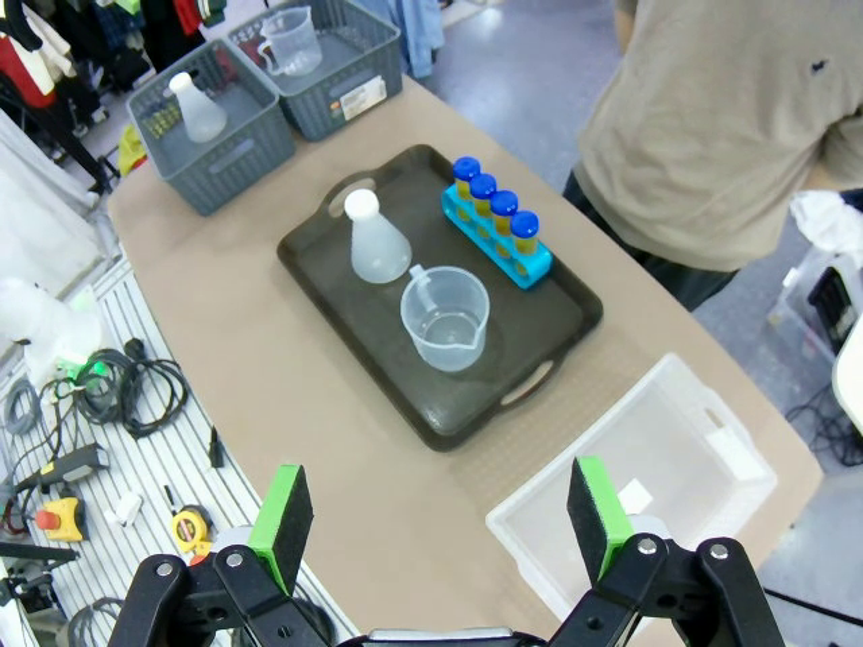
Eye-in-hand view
Question: How must the translucent white conical flask located at [379, 245] translate in the camera frame (left/right, up/down, forward/back) to arrive where the blue rack located at [522, 268] is? Report lengths in m.
Answer: right by 0.181, down by 0.028, forward by 0.003

Question: Is the translucent white conical flask narrow enough for the fingers, given they open to 0.03 m?
Answer: no

